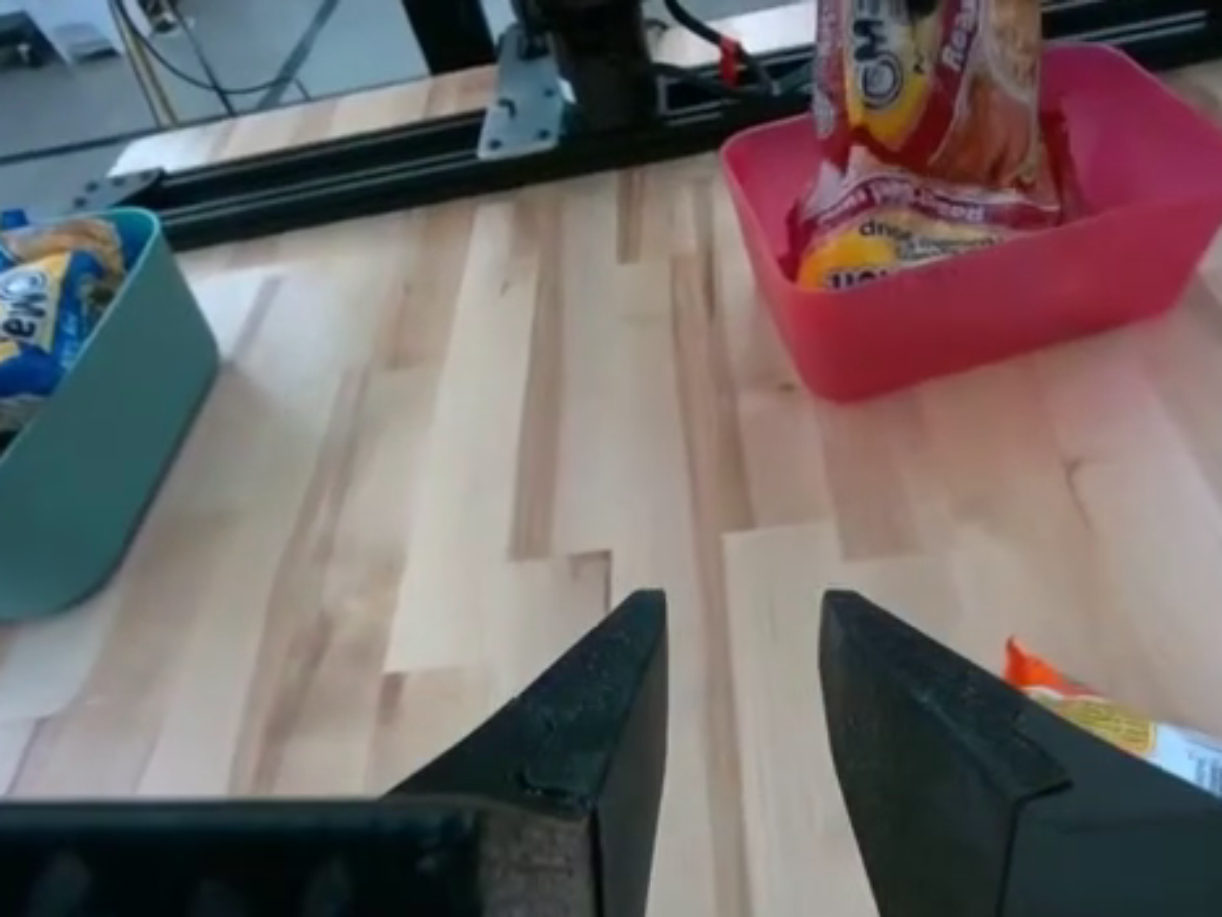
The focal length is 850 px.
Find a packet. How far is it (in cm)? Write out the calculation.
Location: (936, 181)
Edge pixels: (821, 144), (1045, 144)
Apparent size = 1045 - 821 = 224 px
True size ≈ 9.8 cm
Depth = focal length · true size / apparent size = 850 · 9.8 / 224 = 37.2 cm
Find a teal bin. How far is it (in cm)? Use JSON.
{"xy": [9, 552], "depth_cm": 32.6}
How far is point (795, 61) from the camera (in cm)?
51.6
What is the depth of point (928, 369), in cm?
34.9
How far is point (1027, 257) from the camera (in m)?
0.31
